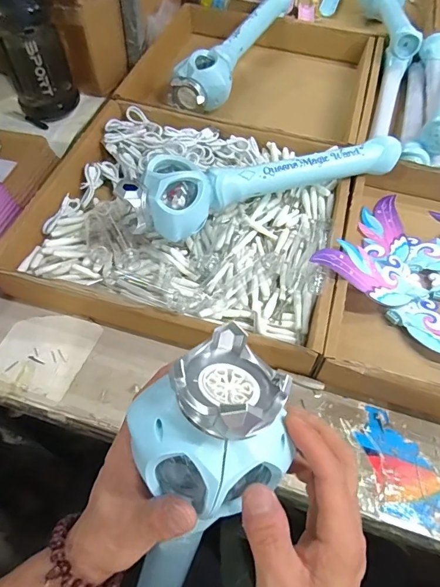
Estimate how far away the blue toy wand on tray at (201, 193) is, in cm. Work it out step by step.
Opposite edges: (134, 231), (399, 143)
Physical size ≈ 35.5 cm
Size in the image = √((399 − 134)² + (231 − 143)²) = 279 px
Focal length ≈ 410 px
Distance = focal length × physical size / size in the image = 410 × 35.5 / 279 = 52.2 cm
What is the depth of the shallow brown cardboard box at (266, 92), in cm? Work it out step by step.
Opposite edges: (135, 65), (372, 109)
Physical size ≈ 43.4 cm
Size in the image = √((372 − 135)² + (109 − 65)²) = 241 px
Distance = focal length × physical size / size in the image = 410 × 43.4 / 241 = 73.8 cm
